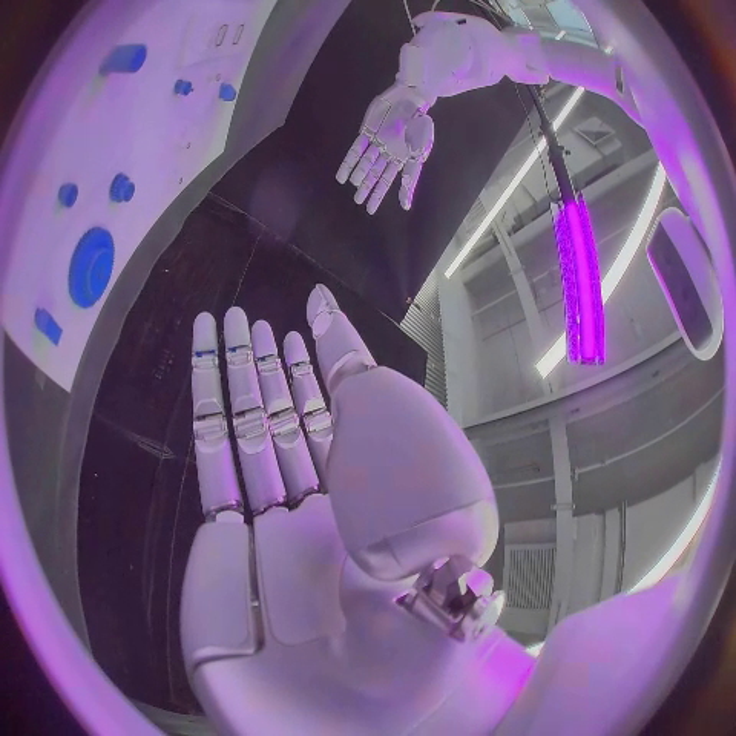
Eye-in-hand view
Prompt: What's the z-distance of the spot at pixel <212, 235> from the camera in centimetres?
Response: around 65.3 centimeters

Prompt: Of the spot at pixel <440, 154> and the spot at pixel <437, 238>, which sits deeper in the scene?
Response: the spot at pixel <437, 238>

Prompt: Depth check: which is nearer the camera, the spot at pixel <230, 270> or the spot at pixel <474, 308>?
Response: the spot at pixel <230, 270>

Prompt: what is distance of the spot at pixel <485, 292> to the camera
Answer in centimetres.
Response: around 241.1 centimeters

